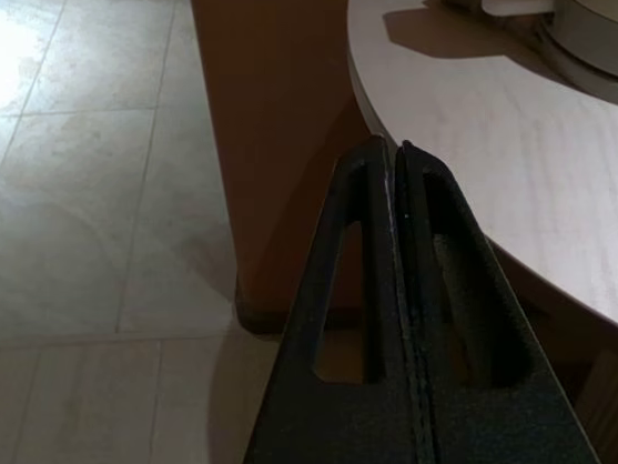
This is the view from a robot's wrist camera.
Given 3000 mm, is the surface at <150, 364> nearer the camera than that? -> yes
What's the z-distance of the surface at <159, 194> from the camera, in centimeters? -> 149.4 cm.
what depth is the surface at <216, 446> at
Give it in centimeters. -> The depth is 112.6 cm.
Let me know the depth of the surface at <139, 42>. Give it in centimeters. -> Roughly 187.9 cm from the viewpoint.
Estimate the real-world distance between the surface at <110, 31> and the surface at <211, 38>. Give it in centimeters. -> approx 120.5 cm
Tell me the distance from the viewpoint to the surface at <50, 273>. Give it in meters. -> Close to 1.372 m.
